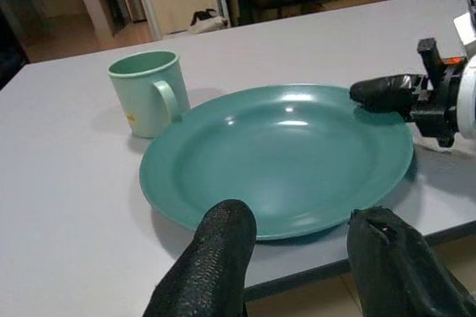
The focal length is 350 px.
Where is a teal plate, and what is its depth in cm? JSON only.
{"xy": [294, 150], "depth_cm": 34.5}
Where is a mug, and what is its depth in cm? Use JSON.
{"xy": [146, 79], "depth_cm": 36.0}
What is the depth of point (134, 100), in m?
0.372
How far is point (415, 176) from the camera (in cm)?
30.5
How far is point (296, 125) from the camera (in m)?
0.376
